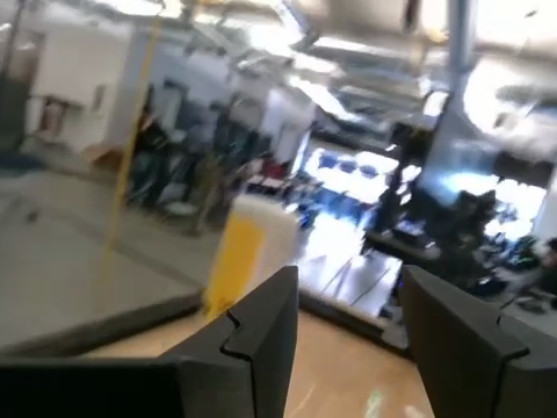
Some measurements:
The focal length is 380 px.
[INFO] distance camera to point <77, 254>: 9.3ft
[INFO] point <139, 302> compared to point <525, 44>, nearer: point <139, 302>
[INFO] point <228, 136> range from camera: 15.9ft
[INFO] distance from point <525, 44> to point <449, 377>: 13.3ft
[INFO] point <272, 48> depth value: 15.0ft
